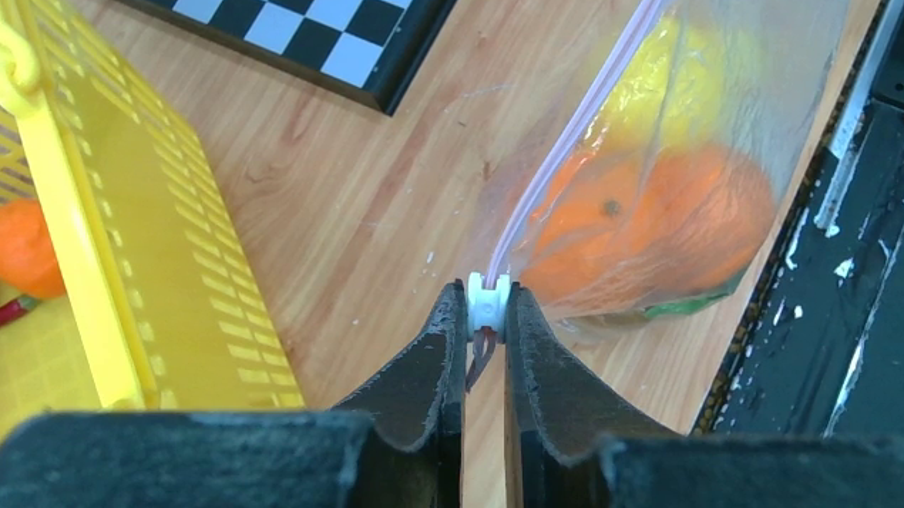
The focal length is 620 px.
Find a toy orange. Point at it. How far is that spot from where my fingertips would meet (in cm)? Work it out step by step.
Where the fingertips would meet: pixel (489, 295), depth ~ 14.9 cm
Toy orange: pixel (12, 246), depth ~ 40.5 cm
Ahead = object depth - fingertip depth = 40.5 - 14.9 = 25.6 cm
Right of the fingertips ~ -32.1 cm
Down from the fingertips ~ -0.2 cm
Total distance = sqrt(ahead**2 + right**2 + down**2) = sqrt(25.6**2 + (-32.1)**2 + (-0.2)**2) = 41.1 cm
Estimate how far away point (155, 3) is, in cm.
48.8
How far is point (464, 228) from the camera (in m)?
0.450
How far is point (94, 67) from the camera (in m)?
0.341
